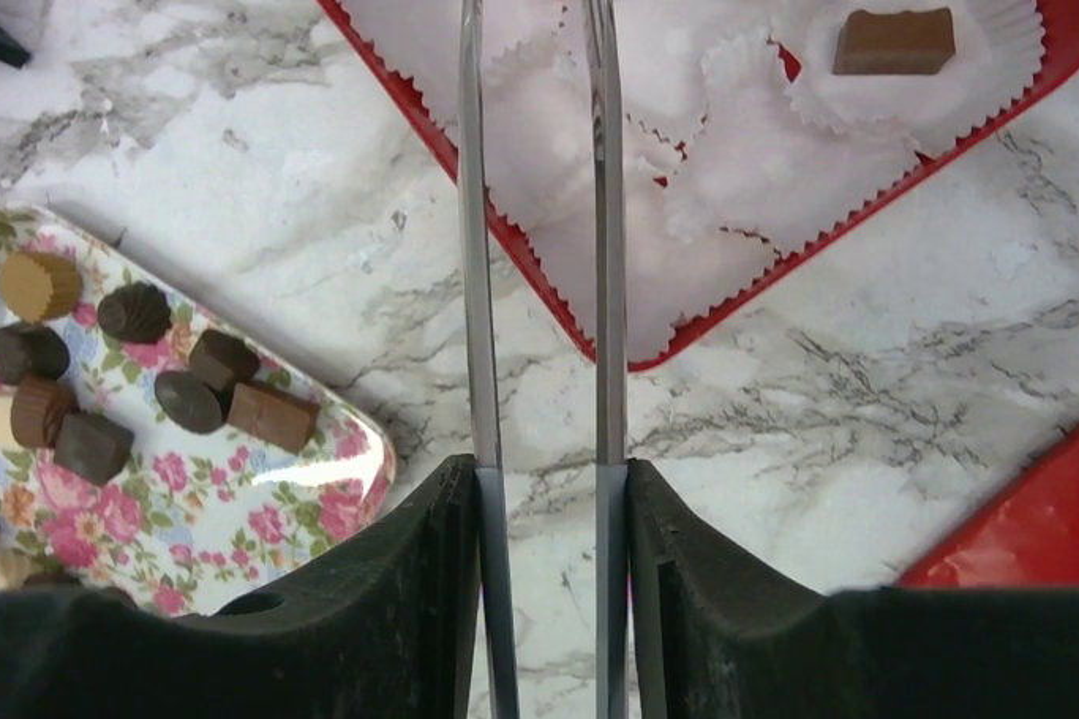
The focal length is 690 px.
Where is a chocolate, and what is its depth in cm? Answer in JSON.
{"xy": [893, 43], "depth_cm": 22.8}
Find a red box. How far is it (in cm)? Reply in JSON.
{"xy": [1075, 40], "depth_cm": 19.9}
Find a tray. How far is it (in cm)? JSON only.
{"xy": [187, 533], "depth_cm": 33.9}
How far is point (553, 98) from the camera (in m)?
0.262
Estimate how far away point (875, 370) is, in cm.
27.8
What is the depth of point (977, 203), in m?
0.258
